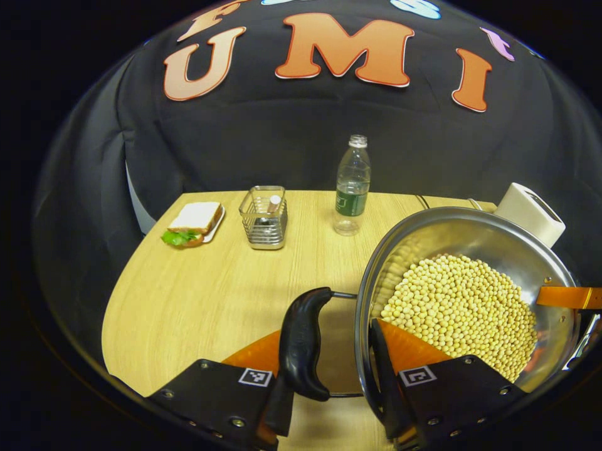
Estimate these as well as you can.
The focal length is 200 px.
By my estimate, point (x=433, y=361) is 2.3 inches from the camera.
Point (x=403, y=359) has a depth from the camera of 2.7 inches.
The estimated depth of point (x=401, y=317) from the camera is 5.4 inches.
Point (x=435, y=304) lies at roughly 5.6 inches from the camera.
In camera coordinates, point (x=414, y=235) has a depth of 6.0 inches.
